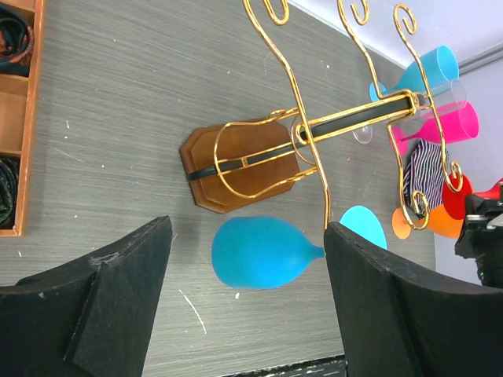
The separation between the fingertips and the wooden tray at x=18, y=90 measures 363 mm.
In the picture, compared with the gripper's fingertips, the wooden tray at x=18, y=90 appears higher.
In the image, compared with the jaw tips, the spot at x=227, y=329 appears lower.
